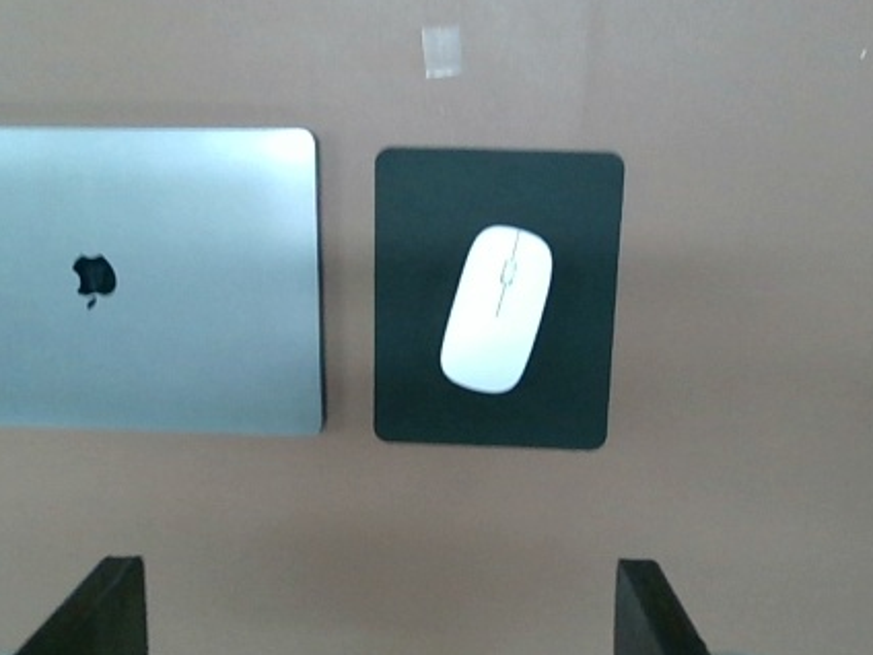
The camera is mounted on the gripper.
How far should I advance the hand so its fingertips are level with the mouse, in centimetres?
36.6 centimeters.
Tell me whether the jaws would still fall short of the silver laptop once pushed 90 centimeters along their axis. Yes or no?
No.
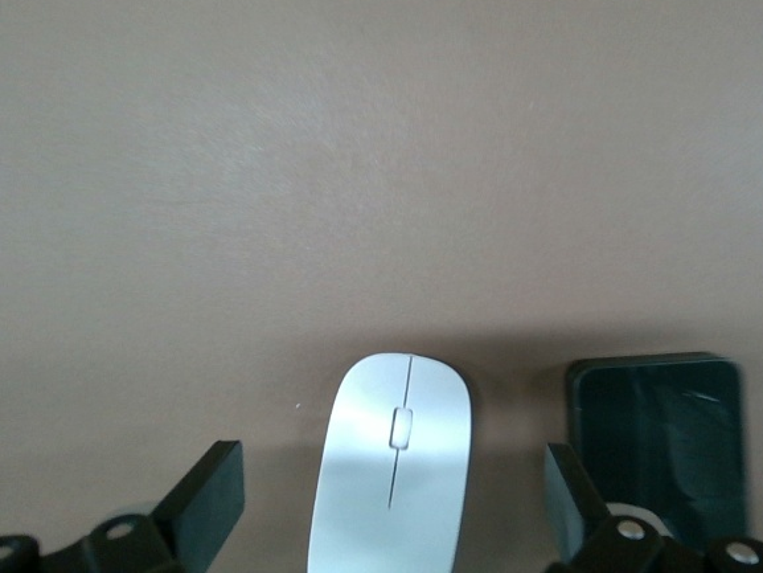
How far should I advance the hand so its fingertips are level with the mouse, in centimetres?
3.0 centimeters.
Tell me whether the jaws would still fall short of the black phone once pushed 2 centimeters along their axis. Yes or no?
Yes.
